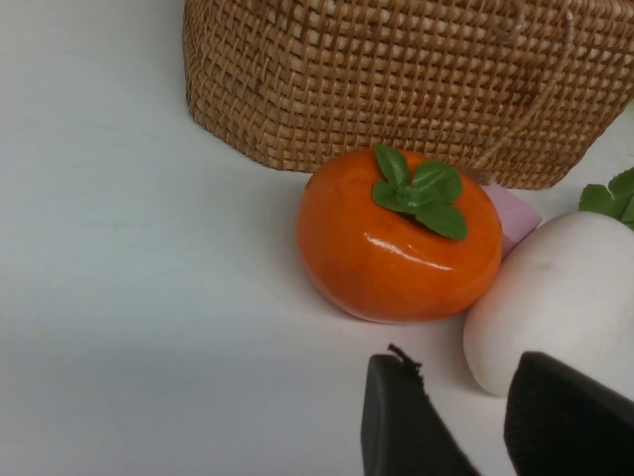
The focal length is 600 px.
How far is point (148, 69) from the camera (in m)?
0.372
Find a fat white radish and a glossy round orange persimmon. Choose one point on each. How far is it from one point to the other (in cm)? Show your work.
Fat white radish: pixel (559, 306), depth ≈ 22.7 cm
Glossy round orange persimmon: pixel (397, 273), depth ≈ 21.9 cm
Difference across the image ≈ 6.4 cm
Depth difference = 22.7 - 21.9 = 0.8 cm
Straight-line distance = sqrt(difference across the image^2 + depth difference^2) = sqrt(6.4^2 + 0.8^2) = 6.4 cm
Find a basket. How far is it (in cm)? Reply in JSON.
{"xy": [485, 83], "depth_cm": 30.2}
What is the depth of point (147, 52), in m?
0.388
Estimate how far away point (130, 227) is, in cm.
27.3
